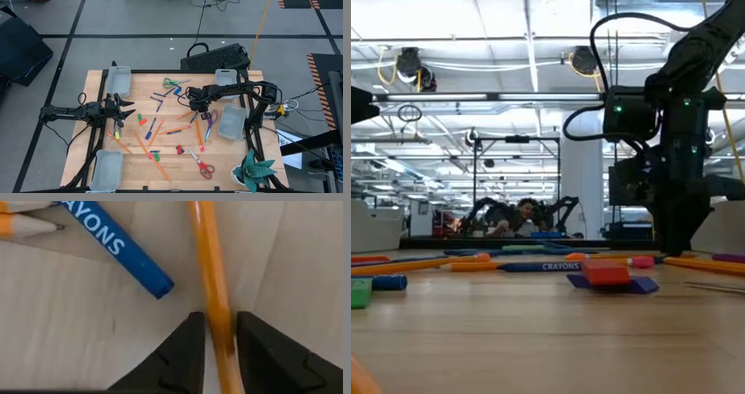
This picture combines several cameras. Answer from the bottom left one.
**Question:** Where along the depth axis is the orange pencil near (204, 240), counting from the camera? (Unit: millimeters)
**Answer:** 93 millimeters.

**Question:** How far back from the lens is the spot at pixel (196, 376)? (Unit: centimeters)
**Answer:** 7.5 centimeters.

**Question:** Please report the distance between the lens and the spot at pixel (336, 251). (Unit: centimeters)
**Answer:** 9.6 centimeters.

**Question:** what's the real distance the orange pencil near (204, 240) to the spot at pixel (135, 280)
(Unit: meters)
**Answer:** 0.026 meters.

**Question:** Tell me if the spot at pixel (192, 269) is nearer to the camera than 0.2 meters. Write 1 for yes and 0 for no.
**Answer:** 1

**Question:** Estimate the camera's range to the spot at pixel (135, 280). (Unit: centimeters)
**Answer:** 10.2 centimeters.

